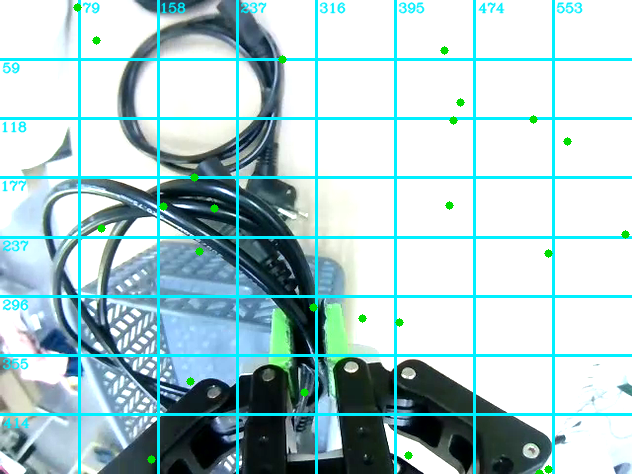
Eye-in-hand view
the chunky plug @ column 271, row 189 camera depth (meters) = 0.275
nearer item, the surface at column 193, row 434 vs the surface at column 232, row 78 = surface at column 193, row 434
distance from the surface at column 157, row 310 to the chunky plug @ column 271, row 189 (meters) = 0.125
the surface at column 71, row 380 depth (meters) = 1.957
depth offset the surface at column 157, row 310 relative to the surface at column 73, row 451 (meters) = -2.187
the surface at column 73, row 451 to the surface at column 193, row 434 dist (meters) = 3.796
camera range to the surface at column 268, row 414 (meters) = 0.087
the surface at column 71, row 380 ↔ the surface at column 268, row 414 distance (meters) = 2.697
